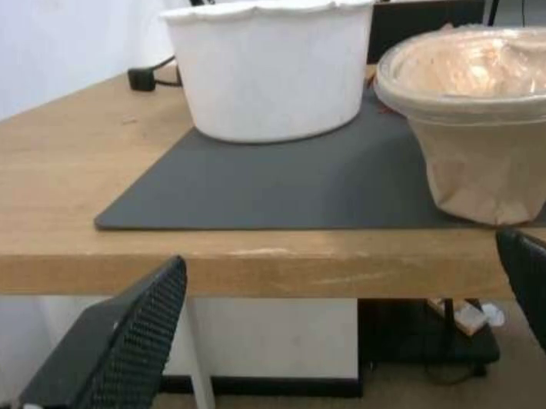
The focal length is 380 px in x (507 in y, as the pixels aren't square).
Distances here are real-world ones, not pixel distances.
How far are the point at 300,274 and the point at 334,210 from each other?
0.048 meters

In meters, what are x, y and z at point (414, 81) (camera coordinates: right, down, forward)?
(0.095, -0.061, 0.246)

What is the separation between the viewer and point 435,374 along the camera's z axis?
1114 mm

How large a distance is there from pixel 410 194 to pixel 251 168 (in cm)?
12.8

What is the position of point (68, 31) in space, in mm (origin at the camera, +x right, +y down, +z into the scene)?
(-450, -287, 888)

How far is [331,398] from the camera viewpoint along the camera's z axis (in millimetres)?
1092

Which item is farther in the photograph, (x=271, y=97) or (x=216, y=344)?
(x=216, y=344)

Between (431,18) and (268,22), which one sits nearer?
(268,22)

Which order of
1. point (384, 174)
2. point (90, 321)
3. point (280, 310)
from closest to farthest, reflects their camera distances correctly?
point (90, 321), point (384, 174), point (280, 310)

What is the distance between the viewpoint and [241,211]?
255 mm

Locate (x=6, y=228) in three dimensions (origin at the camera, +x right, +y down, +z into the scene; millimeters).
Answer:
(-180, 13, 274)

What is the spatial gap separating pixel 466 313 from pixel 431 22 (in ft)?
2.618

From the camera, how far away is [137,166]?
35.1 cm

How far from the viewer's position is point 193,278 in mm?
223

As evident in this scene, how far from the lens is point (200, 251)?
221 millimetres

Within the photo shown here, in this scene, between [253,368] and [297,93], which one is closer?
[297,93]

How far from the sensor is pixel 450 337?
1.128 metres

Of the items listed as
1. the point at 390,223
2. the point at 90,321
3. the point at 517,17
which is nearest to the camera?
the point at 90,321

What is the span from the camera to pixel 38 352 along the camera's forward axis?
1130mm

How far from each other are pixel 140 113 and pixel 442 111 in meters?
0.445

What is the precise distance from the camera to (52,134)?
0.470 m

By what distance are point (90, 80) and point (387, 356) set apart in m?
0.967

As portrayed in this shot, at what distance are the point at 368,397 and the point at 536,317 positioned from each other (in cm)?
108.3
